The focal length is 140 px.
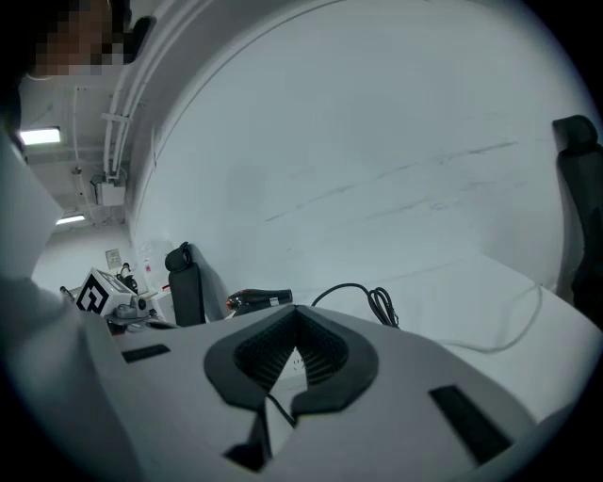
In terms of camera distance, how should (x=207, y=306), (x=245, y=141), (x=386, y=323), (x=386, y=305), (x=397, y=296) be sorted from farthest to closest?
(x=207, y=306) → (x=245, y=141) → (x=397, y=296) → (x=386, y=305) → (x=386, y=323)

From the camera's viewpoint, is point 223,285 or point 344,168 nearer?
point 344,168

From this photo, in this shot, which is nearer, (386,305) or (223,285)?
(386,305)

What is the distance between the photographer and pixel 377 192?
0.38m

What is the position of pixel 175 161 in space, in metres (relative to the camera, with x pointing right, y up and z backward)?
(-0.960, 0.590, -0.807)

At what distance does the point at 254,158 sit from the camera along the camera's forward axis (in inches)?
20.42

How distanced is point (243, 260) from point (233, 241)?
10.4cm

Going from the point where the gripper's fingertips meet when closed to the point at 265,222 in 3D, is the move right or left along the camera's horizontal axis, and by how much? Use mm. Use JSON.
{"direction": "left", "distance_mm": 132}

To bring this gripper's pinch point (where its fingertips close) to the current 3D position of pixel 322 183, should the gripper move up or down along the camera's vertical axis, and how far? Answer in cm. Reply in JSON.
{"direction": "up", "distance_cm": 22.8}

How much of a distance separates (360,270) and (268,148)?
551mm

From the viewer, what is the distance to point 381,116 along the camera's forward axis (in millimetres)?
321

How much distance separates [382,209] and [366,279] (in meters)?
0.23

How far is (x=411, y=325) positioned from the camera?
30.9 cm

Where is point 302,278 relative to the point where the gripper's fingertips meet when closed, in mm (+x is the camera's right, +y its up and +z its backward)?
(16, -99, -418)

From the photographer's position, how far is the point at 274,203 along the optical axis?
20.37 inches

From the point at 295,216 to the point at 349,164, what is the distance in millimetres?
243

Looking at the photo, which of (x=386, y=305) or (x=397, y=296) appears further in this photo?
(x=397, y=296)

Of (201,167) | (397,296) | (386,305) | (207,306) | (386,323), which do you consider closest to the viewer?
(386,323)

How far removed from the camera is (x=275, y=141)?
0.47 metres

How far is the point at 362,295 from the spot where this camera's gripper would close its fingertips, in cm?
34.9

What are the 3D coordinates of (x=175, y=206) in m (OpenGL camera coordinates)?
(-0.957, 0.240, -0.875)

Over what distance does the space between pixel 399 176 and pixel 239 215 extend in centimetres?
61.5

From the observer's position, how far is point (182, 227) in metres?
0.86

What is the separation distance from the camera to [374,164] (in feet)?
1.19

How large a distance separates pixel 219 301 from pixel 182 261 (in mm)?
353

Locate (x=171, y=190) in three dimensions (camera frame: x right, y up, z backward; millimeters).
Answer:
(-1025, 378, -877)

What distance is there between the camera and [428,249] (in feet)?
1.11
